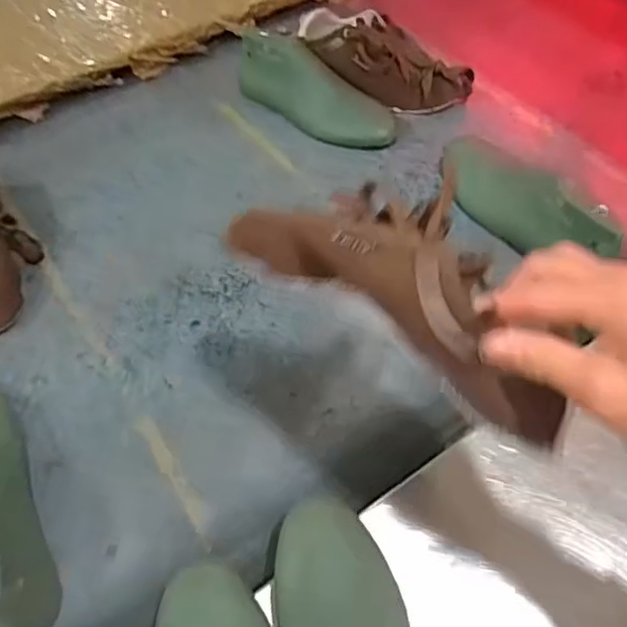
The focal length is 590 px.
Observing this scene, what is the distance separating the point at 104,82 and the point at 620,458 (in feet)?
2.683

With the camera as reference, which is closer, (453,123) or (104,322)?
(104,322)

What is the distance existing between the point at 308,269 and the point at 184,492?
28.2 cm

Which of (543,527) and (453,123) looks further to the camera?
(453,123)

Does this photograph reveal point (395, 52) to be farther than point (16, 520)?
Yes

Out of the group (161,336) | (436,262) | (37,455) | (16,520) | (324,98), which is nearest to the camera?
(436,262)

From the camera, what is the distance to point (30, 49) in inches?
36.06

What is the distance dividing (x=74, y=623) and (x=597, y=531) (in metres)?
0.424

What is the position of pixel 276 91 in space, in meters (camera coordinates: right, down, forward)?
(-0.051, -0.302, 0.801)

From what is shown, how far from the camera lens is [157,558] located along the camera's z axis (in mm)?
498

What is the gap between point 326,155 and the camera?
0.779m

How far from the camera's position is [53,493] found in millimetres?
534

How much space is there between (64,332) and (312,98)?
1.403 ft

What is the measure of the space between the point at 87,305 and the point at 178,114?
1.117 ft

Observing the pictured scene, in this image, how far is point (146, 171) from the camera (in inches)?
30.63

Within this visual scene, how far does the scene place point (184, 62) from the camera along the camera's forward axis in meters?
0.888

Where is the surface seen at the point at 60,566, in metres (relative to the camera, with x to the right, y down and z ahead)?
(-0.212, 0.212, 0.491)

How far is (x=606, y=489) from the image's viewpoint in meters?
0.482

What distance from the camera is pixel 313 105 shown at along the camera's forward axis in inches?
30.54

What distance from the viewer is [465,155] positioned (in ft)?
2.321

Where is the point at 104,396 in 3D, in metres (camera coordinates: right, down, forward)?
(-0.210, 0.083, 0.590)

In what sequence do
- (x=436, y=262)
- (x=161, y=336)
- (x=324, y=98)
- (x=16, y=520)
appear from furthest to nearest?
(x=324, y=98) → (x=161, y=336) → (x=16, y=520) → (x=436, y=262)

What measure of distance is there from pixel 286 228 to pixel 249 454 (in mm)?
269
